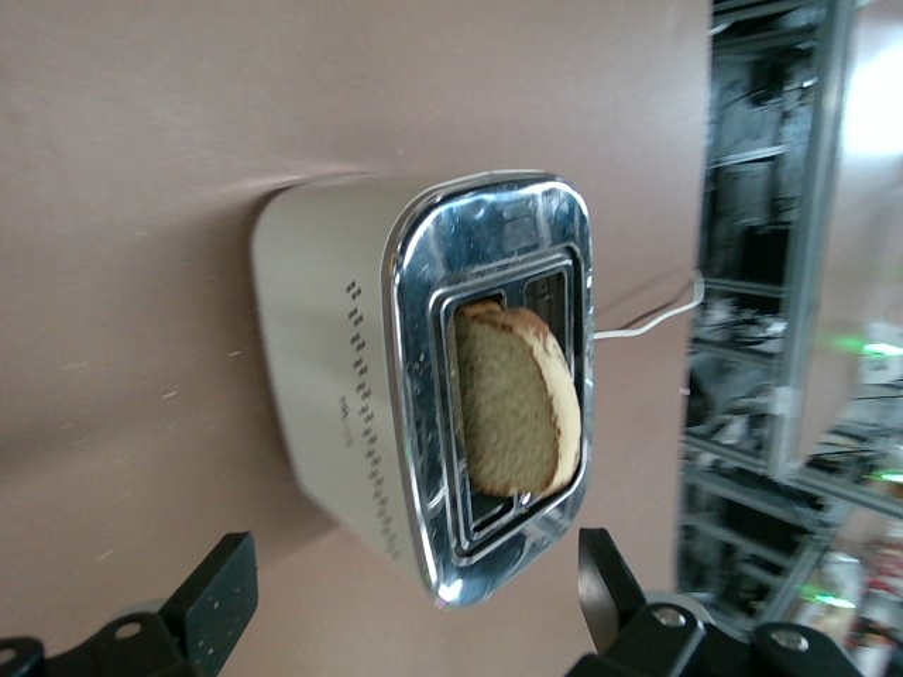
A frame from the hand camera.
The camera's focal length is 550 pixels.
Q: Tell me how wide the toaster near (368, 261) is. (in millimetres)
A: 218
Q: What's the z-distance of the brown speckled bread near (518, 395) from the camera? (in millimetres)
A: 275
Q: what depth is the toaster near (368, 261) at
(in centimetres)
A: 25.0
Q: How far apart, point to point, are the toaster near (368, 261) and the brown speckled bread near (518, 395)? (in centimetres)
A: 9.9
